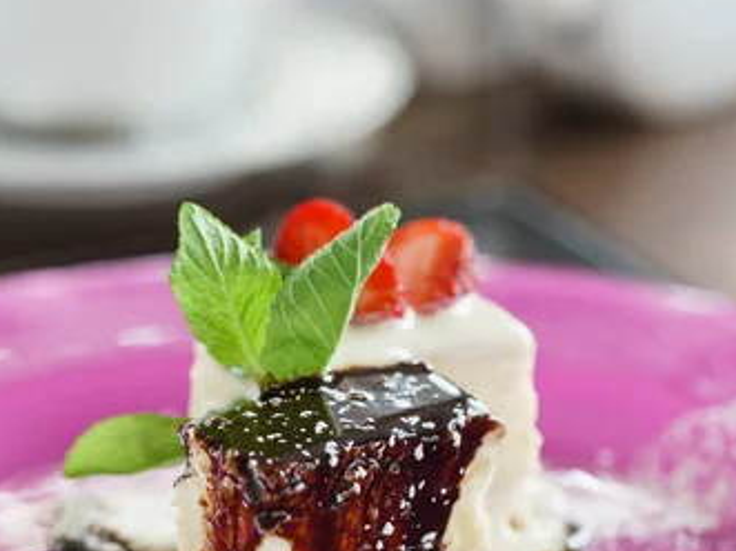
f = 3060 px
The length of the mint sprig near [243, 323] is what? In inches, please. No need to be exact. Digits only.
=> 3
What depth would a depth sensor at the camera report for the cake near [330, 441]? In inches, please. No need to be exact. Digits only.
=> 22
